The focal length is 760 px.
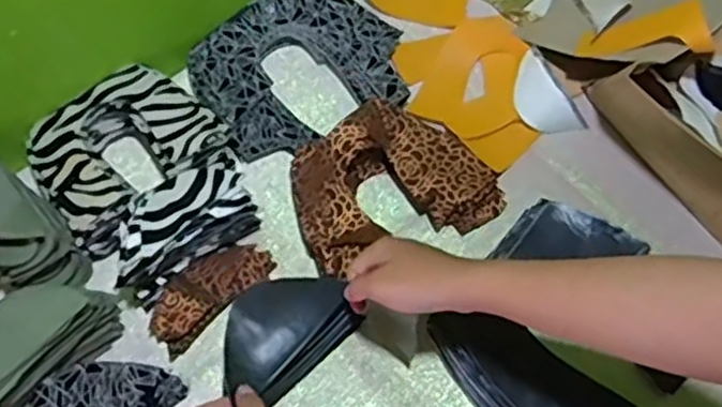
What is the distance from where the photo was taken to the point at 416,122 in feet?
2.356

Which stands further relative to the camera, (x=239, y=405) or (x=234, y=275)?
(x=234, y=275)

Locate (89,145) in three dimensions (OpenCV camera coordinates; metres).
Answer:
(-0.252, -0.054, 0.705)

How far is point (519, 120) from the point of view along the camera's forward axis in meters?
0.744

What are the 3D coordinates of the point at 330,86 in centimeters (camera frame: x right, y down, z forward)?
(-3.1, -12.0, 77.9)

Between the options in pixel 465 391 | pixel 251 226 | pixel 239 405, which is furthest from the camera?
pixel 251 226

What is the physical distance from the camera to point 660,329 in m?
0.456

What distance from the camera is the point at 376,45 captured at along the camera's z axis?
2.504ft

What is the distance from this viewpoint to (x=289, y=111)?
0.751 meters

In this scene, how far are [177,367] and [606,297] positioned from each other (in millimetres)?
363

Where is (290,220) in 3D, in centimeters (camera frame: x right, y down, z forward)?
(-6.6, 1.6, 71.4)

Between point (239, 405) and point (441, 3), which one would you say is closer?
point (239, 405)

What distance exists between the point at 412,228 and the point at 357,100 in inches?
5.73

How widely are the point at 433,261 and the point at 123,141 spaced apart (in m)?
0.377

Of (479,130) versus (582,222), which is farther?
(479,130)

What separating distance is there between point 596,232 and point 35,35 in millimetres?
511

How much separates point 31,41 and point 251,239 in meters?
0.252

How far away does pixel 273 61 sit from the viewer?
789 mm

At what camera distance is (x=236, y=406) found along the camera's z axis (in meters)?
0.571

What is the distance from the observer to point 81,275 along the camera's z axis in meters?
0.678

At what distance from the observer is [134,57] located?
0.734m

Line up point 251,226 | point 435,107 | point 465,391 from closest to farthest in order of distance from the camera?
point 465,391 → point 251,226 → point 435,107

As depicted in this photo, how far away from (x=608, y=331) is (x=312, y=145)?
32.7cm
